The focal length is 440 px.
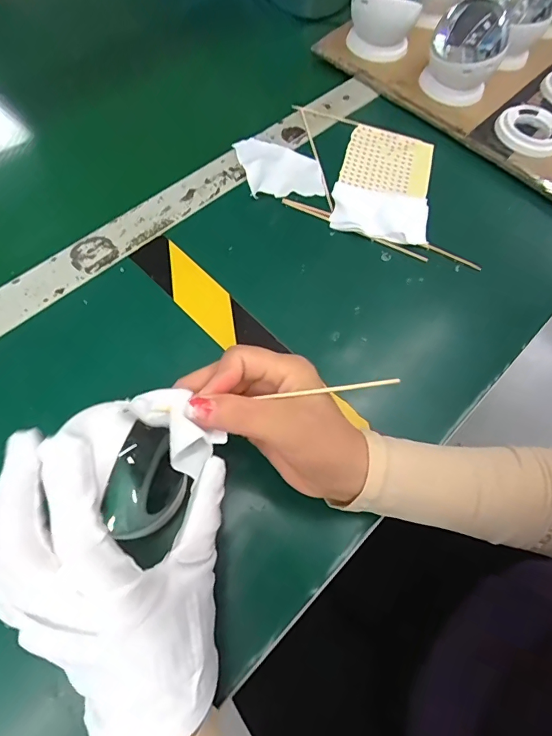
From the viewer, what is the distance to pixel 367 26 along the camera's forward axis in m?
0.516

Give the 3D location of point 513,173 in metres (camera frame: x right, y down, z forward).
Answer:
(0.256, -0.210, 0.479)

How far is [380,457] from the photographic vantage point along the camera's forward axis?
0.256 meters

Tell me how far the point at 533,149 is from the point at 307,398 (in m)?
0.420

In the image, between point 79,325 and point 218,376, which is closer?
point 218,376

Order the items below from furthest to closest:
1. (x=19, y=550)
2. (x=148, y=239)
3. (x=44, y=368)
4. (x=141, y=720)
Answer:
(x=148, y=239) > (x=44, y=368) > (x=141, y=720) > (x=19, y=550)

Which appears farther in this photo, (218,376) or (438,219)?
(438,219)

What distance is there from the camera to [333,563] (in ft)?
1.001

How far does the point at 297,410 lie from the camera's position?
0.785 feet

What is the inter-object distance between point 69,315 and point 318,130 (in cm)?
33.7

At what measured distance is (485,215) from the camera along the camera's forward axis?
0.471 meters

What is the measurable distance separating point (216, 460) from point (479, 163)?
450mm

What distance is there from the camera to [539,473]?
0.946 ft

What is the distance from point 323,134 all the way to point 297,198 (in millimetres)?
101

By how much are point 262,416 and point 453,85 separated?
48.4 centimetres

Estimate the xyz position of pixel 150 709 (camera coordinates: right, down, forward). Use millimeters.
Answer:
(-56, 152, 197)

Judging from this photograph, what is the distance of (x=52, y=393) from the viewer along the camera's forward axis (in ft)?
1.093

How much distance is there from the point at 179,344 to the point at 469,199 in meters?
0.348

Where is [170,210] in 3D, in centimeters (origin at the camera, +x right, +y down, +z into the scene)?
(-9.9, -14.8, 41.6)

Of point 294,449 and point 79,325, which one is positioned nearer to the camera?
point 294,449

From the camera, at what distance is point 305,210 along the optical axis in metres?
0.426

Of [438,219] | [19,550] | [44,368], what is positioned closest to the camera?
[19,550]

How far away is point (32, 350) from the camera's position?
0.344 metres
